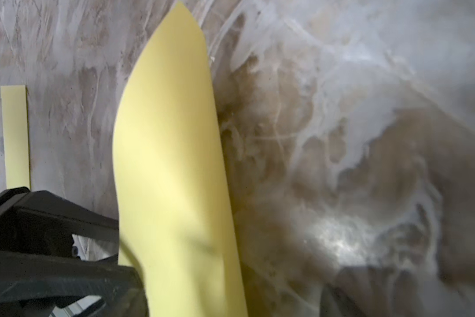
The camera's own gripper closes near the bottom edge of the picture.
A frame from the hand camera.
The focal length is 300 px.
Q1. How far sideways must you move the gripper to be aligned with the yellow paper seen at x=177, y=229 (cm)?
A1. About 2.3 centimetres to the left, I think.

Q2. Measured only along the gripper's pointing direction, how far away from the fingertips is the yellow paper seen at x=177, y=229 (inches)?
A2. It's 0.9 inches.

